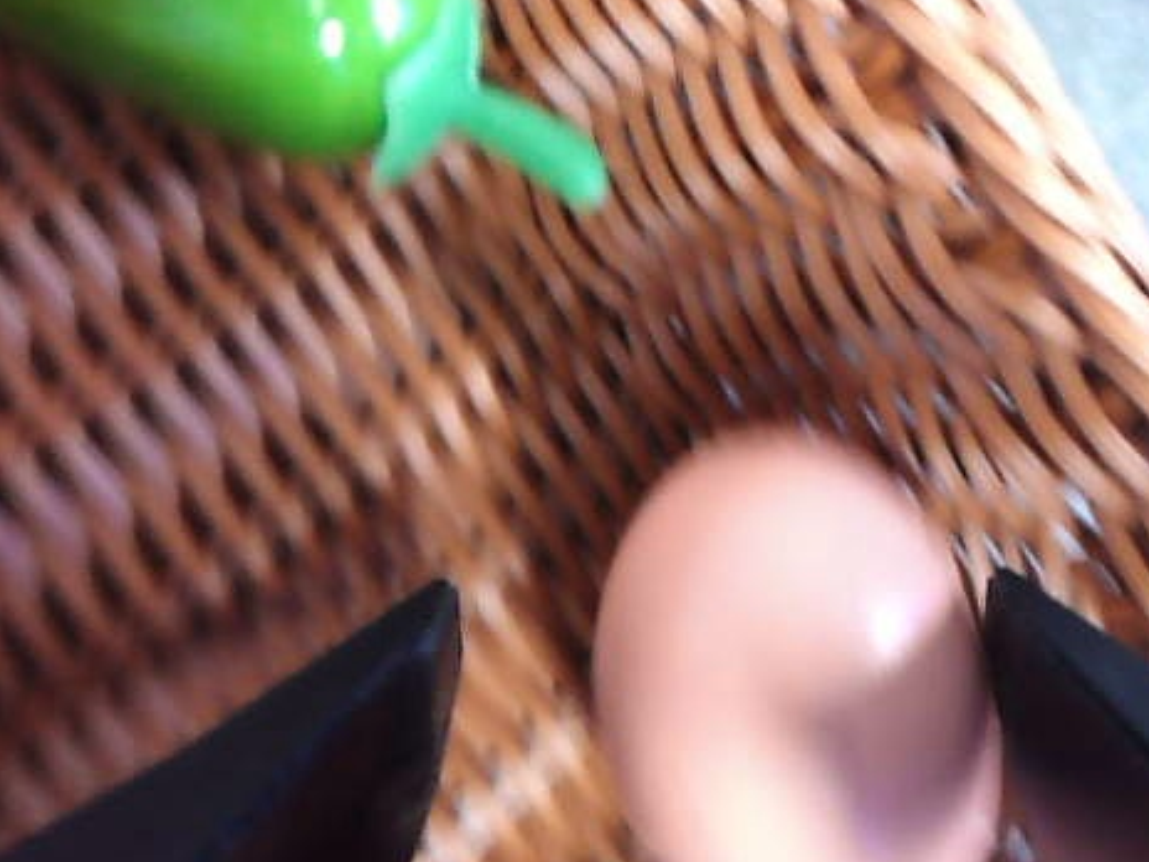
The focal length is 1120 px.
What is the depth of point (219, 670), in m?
0.13
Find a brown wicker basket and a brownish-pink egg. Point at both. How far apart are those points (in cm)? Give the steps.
Brown wicker basket: at (248, 395), depth ≈ 13.1 cm
Brownish-pink egg: at (798, 729), depth ≈ 11.3 cm
Difference in the image plane ≈ 7.1 cm
Depth difference = 13.1 − 11.3 = 1.8 cm
Distance = √(difference in the image plane² + depth difference²) = √(7.1² + 1.8²) = 7.3 cm
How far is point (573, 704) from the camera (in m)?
0.14
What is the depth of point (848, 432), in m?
0.14
